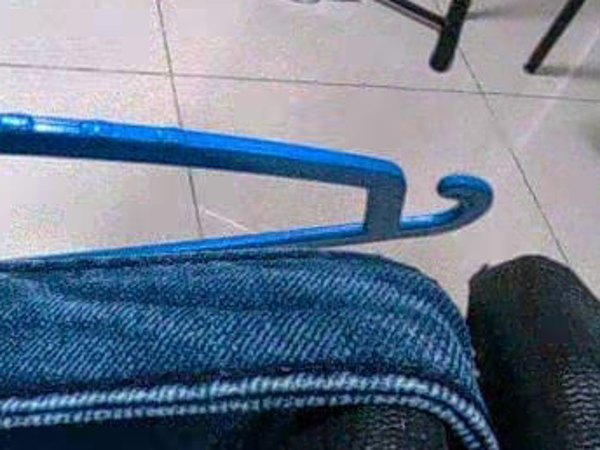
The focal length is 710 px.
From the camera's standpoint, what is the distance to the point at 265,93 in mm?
1041

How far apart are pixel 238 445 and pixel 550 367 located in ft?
0.110

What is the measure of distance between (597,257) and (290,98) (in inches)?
20.32

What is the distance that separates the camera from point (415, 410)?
0.199 feet

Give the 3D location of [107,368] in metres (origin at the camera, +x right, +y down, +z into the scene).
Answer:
(-0.017, 0.013, 0.068)

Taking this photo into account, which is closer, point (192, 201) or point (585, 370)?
point (585, 370)

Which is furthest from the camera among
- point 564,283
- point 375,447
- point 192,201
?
point 192,201

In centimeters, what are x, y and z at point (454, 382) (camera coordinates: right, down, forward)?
(1.4, 1.4, 6.2)

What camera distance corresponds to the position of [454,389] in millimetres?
61

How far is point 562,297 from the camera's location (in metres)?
0.082

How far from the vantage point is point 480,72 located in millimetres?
1192

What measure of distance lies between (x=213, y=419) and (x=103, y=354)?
1.5 cm

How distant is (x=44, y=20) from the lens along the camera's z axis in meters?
1.027

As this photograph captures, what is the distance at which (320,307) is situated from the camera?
68mm

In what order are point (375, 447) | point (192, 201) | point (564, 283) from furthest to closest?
point (192, 201) > point (564, 283) > point (375, 447)

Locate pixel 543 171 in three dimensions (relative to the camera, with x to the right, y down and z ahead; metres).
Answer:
(0.389, -0.085, 1.087)

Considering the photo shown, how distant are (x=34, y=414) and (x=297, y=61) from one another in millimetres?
1061

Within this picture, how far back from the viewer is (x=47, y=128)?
6.99 inches

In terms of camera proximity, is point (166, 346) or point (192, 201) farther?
point (192, 201)

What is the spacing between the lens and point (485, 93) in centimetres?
116.1

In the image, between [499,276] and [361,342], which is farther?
[499,276]
